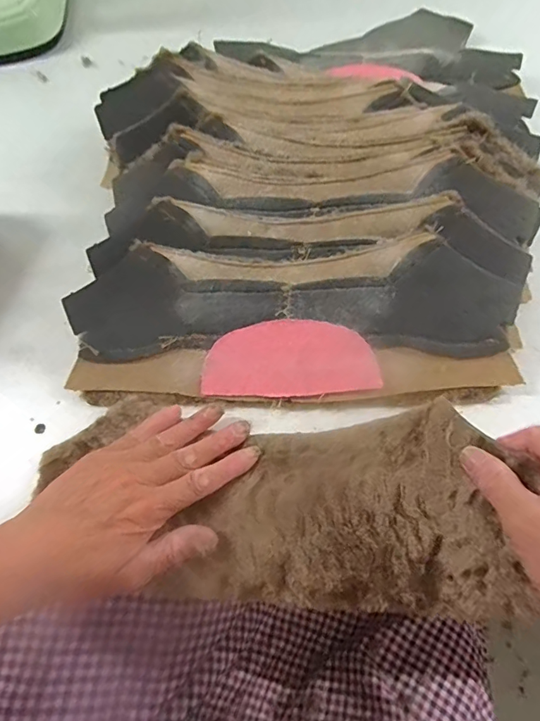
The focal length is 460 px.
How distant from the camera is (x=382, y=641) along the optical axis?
46.7 centimetres

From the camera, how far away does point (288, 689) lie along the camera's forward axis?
18.48 inches

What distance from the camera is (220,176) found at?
1.273 ft

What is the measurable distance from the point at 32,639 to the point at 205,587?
15.4 centimetres

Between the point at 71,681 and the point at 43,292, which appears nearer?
the point at 71,681

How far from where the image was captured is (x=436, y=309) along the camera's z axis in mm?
349

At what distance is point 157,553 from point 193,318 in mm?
172

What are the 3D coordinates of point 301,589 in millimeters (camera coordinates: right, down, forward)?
(20, 145, 290)

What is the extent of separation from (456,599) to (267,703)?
0.30 m

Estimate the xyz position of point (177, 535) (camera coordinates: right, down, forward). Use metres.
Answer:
(-0.060, 0.114, 0.300)

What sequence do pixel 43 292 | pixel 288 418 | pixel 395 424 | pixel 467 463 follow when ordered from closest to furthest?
pixel 467 463, pixel 395 424, pixel 288 418, pixel 43 292

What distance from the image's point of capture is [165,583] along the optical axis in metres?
0.30

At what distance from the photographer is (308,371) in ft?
1.19

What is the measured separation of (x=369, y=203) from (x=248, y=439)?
209 millimetres

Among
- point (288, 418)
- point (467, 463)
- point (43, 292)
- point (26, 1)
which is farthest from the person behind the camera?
point (26, 1)

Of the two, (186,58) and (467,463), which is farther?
(186,58)

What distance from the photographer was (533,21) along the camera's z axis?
591 millimetres

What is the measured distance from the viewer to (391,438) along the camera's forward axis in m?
0.32

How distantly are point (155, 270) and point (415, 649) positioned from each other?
1.453ft

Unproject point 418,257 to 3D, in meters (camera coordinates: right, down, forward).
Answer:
(0.113, -0.079, 0.349)

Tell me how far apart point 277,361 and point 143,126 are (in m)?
0.27

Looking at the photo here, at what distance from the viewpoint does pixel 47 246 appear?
460mm

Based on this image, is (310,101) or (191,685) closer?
(191,685)
